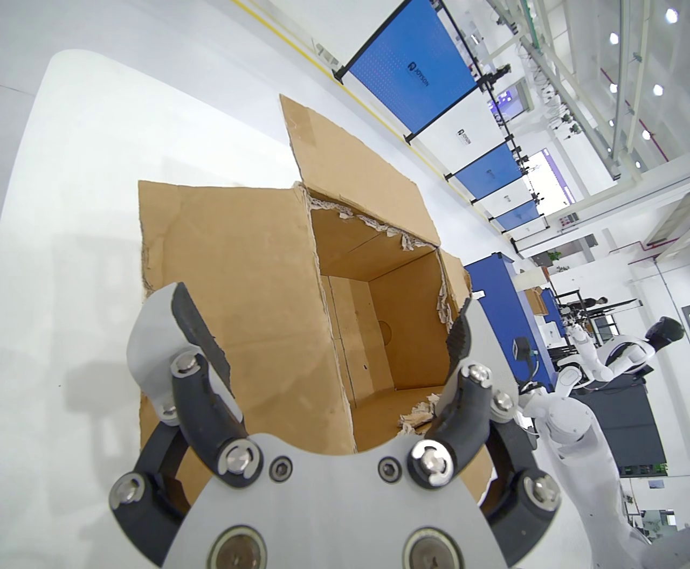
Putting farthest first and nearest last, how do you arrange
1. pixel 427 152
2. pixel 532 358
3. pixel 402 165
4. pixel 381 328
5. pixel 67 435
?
1. pixel 427 152
2. pixel 402 165
3. pixel 532 358
4. pixel 381 328
5. pixel 67 435

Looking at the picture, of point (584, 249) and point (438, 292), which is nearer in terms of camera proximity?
point (438, 292)

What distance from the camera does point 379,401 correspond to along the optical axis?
1.337 ft

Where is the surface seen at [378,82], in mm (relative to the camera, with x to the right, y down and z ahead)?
(482, -2374, 2822)

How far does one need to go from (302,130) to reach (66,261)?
24.7 centimetres

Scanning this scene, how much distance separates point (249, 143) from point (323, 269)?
253 millimetres

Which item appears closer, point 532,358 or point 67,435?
point 67,435

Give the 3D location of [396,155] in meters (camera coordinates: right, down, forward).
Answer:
(0.748, -1.678, 3.121)

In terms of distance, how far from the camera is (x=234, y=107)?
1441 mm

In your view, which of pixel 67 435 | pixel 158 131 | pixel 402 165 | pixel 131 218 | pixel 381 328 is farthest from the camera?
pixel 402 165

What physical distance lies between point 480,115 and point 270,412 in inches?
176.33

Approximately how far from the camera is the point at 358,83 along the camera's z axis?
9.260 ft

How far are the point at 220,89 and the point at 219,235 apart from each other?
175.8cm

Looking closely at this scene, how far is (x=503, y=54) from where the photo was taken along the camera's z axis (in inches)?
170.71

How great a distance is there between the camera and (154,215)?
6.60 inches

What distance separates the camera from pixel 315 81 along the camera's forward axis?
2336 millimetres

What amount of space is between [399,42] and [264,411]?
3512mm

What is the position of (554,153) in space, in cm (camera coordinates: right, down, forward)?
(457.1, -290.7, 507.2)

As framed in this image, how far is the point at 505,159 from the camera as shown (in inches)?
161.92

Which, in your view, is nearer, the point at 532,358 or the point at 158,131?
the point at 158,131

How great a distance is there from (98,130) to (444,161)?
4755 mm

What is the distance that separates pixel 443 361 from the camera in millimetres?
416

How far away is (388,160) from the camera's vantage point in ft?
9.46
